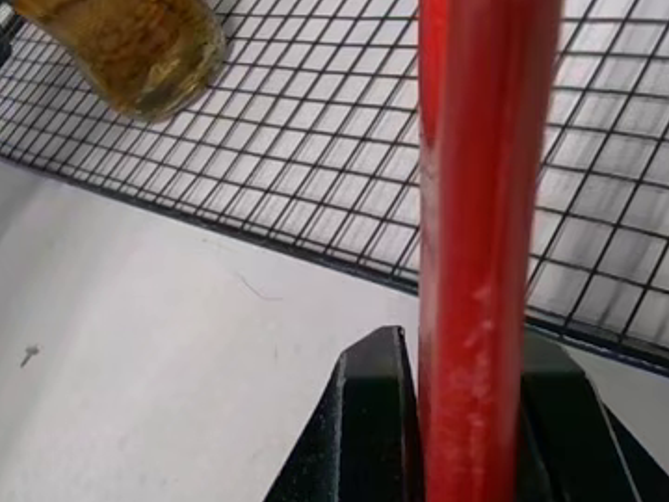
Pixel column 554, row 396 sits 7 centimeters from the camera.
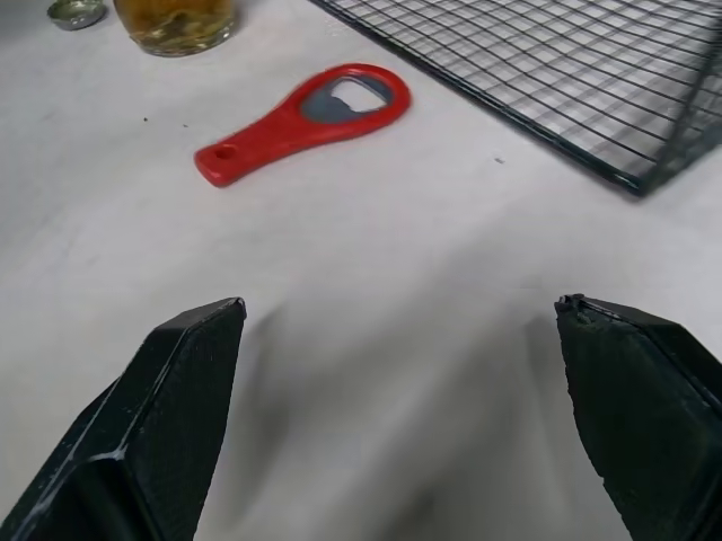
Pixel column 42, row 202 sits 16 centimeters from the camera.
